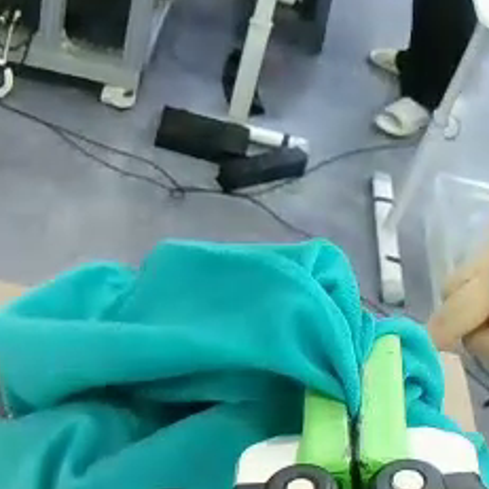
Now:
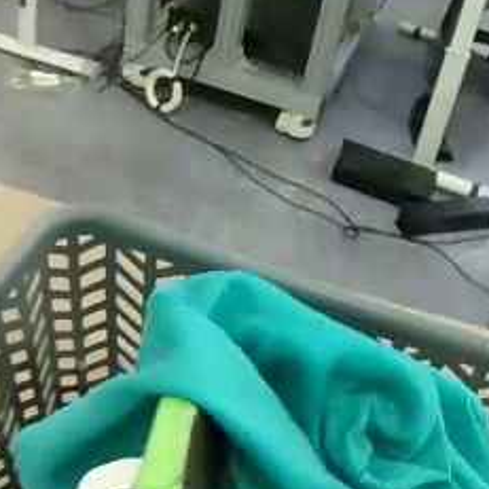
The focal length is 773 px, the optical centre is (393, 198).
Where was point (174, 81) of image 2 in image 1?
[5, 68]
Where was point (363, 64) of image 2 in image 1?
[177, 26]
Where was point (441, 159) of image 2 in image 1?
[254, 113]
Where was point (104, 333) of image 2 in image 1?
hidden
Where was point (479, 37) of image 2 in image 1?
out of view
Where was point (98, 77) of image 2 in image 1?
out of view
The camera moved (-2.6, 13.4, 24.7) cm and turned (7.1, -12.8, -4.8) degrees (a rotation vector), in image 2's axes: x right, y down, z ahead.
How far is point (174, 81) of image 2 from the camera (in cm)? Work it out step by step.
Same point in image 1: (5, 68)
Lens distortion: too large to triangulate
Depth ≈ 207.7 cm
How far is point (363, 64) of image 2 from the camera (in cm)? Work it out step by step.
Same point in image 1: (177, 26)
Lens distortion: too large to triangulate
Depth ≈ 264.4 cm
